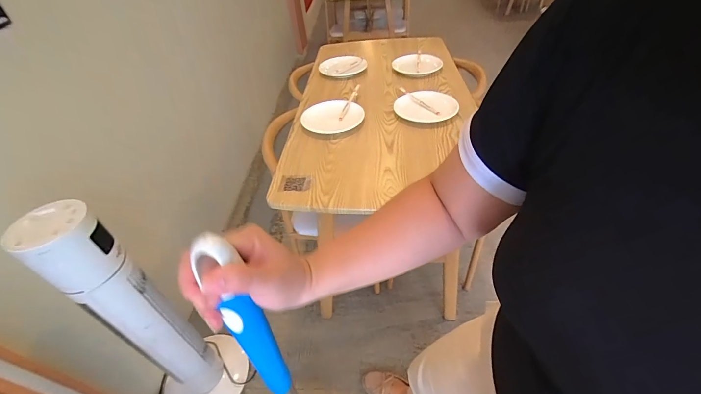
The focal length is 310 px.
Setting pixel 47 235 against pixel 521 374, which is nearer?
pixel 521 374

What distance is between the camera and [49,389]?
0.65 meters

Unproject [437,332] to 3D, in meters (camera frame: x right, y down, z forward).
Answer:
(0.330, 0.513, 1.158)

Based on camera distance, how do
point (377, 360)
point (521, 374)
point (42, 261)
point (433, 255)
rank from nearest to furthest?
point (521, 374) < point (433, 255) < point (42, 261) < point (377, 360)

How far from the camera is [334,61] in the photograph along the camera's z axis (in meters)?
1.23

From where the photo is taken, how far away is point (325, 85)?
114.5 centimetres

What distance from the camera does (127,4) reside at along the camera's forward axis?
98.8 cm

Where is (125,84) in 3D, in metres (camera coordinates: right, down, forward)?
(-1.080, -0.539, 1.465)

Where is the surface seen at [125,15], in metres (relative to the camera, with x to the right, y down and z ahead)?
(-0.773, -0.622, 1.049)

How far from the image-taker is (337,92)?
1.14 meters

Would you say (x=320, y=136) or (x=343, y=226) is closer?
(x=320, y=136)

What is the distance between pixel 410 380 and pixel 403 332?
0.49 m

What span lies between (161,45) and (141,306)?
41.35 inches

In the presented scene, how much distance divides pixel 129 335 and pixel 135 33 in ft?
3.49

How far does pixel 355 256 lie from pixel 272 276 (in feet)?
0.32

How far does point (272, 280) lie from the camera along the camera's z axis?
0.766 ft

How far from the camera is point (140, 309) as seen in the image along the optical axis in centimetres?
71.6

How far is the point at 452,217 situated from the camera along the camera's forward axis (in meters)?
0.32

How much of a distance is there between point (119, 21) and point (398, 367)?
1613mm

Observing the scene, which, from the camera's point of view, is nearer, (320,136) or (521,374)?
(521,374)

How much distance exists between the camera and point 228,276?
0.21 meters

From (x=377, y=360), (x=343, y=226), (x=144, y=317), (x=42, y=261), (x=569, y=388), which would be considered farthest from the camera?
(x=377, y=360)

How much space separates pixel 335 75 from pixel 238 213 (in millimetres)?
913
